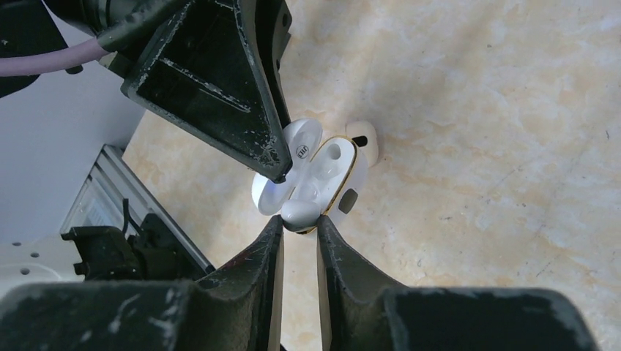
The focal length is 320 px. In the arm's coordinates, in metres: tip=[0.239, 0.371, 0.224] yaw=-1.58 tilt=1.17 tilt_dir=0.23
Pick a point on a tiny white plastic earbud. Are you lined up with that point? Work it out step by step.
Tiny white plastic earbud: at (300, 213)
Spot straight below the gripper: (302, 221)
Offset right in the image ≈ 0.001 m
Offset up in the image ≈ 0.004 m
Image right, in the arm's axes = (cos(yaw), sin(yaw)) = (cos(-1.58), sin(-1.58)) = (-0.009, -1.000)
Image up, in the arm's axes = (-sin(yaw), cos(yaw)) = (1.000, -0.009)
Move = offset right × image right + offset up × image up = 0.001 × (-0.009, -1.000) + 0.004 × (1.000, -0.009) = (0.004, -0.001) m
Target = tip + move = (0.239, 0.371) + (0.004, -0.001) = (0.243, 0.370) m
Distance to move = √(0.004² + (-0.001)²) = 0.004 m
Lined up (within 0.02 m)? 0.004 < 0.02, so yes
